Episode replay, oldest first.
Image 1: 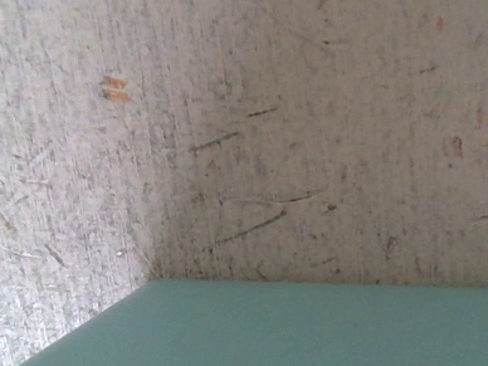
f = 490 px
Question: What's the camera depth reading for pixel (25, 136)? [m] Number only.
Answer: 0.101

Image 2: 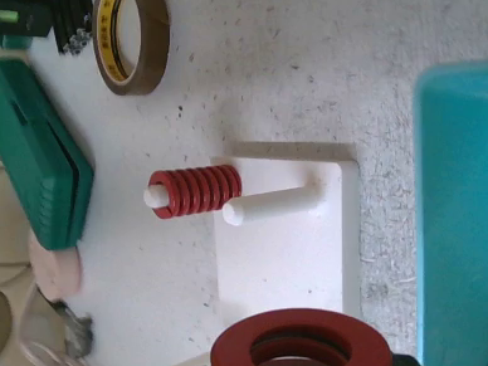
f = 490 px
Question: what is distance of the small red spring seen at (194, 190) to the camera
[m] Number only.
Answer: 0.300

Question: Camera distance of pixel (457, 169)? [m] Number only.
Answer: 0.166

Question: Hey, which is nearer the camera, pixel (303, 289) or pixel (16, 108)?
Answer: pixel (303, 289)

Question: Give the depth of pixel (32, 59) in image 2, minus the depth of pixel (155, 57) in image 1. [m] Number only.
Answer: 0.548

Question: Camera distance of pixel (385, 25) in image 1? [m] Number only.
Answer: 0.082

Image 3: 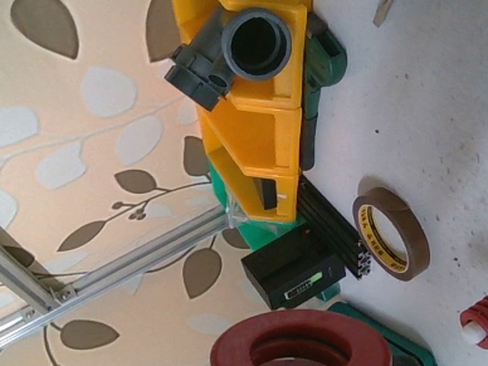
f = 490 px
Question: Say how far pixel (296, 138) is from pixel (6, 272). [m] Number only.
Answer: 0.457

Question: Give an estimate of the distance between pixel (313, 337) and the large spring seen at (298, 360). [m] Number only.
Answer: 0.006

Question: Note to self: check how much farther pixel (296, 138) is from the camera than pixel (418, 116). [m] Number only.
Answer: 0.169

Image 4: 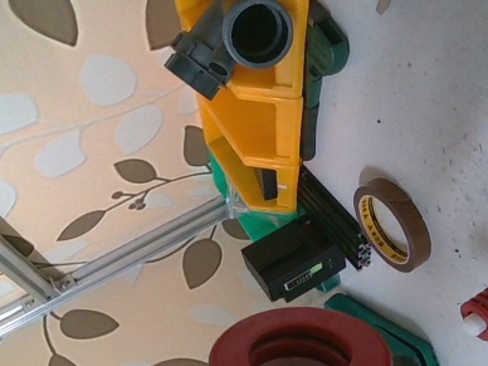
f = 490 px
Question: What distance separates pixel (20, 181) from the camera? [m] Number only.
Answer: 0.645

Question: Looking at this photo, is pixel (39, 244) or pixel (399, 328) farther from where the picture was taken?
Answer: pixel (39, 244)

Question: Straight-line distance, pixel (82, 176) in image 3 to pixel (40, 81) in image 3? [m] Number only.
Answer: 0.168

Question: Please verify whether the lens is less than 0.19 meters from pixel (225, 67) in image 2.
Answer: no

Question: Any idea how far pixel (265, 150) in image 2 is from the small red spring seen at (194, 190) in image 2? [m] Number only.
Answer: 0.055

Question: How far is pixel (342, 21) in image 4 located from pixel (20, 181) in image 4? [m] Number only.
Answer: 0.452

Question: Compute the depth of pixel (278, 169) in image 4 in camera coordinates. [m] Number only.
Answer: 0.613

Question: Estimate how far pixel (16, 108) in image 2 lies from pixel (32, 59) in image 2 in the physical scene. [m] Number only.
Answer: 0.093

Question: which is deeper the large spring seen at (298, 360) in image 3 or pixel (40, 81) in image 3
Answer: pixel (40, 81) in image 3

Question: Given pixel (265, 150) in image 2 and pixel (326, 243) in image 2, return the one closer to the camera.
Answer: pixel (326, 243) in image 2

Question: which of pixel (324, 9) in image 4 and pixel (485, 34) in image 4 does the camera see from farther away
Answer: pixel (324, 9) in image 4

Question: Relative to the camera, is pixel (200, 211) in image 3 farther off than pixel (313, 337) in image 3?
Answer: yes

